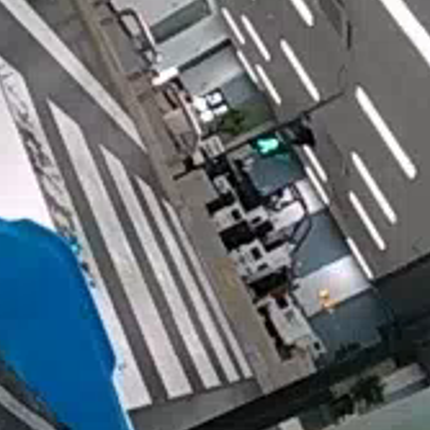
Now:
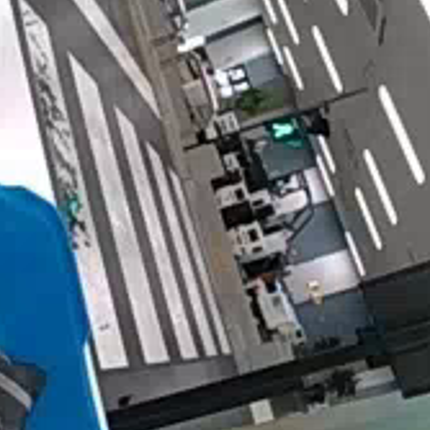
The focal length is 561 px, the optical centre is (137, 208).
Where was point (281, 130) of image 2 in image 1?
[267, 145]
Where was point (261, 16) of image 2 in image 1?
[229, 39]
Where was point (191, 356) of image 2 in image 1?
[214, 384]
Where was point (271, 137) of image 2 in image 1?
[258, 154]
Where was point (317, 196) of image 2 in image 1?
[313, 206]
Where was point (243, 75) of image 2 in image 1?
[220, 99]
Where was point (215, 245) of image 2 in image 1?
[219, 269]
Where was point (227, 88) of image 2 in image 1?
[207, 113]
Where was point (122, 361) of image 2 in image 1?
[145, 400]
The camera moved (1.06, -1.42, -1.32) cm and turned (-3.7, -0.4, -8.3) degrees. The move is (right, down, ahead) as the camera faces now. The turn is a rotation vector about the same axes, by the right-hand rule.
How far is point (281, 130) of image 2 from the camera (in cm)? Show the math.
In image 1: (267, 145)
Lens distortion: small
Without the rotation = (267, 145) rotated by (3.7, 0.4, 8.3) degrees = (283, 128)
Shift in x = 283 − 281 = 2 px, too small to triangulate
Depth ≈ 770.8 cm
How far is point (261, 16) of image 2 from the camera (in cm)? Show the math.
In image 1: (229, 39)
Lens distortion: small
Without the rotation = (229, 39) rotated by (3.7, 0.4, 8.3) degrees = (262, 14)
Shift in y = 14 − 16 = -2 px, too small to triangulate
Depth ≈ 773.7 cm
